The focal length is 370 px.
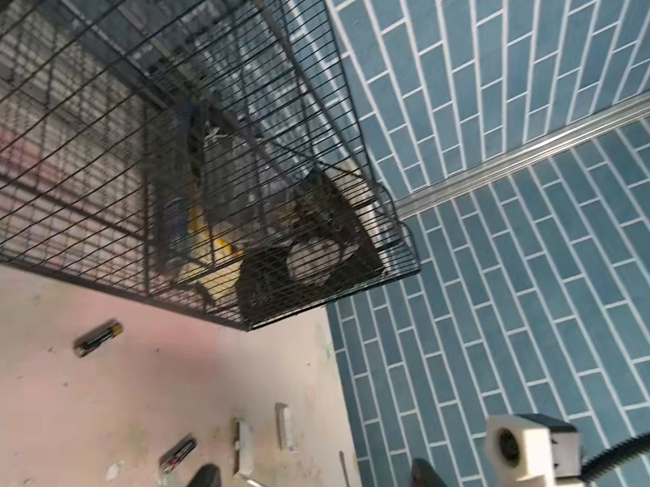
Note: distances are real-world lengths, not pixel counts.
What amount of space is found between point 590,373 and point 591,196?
1.028 feet

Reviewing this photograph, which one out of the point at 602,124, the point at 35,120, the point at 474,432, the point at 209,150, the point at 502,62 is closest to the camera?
the point at 35,120

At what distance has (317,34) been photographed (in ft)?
1.622

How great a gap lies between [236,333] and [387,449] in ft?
1.505

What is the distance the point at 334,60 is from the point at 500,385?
2.000 ft

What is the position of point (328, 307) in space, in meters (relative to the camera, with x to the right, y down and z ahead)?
(0.006, 0.150, 0.904)

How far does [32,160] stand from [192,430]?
0.271 meters

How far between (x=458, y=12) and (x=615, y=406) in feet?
2.074

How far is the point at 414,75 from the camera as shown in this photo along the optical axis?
23.17 inches

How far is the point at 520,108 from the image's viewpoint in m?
0.711

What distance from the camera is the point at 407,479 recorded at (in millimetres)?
722

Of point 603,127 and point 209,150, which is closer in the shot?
point 209,150

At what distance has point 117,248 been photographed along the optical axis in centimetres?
35.5

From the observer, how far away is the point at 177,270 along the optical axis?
0.361 metres

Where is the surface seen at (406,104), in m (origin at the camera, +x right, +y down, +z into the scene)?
(0.133, -0.213, 0.636)

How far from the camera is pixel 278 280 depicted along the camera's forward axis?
0.483 meters

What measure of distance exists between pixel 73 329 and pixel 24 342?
3.8cm

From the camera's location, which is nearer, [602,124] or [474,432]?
[474,432]

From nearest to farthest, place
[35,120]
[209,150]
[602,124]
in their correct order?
[35,120]
[209,150]
[602,124]

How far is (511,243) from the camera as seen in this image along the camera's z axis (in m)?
0.780

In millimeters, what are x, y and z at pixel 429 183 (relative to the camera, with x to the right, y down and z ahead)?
(233, -122, 861)

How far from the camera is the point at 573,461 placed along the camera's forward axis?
209mm
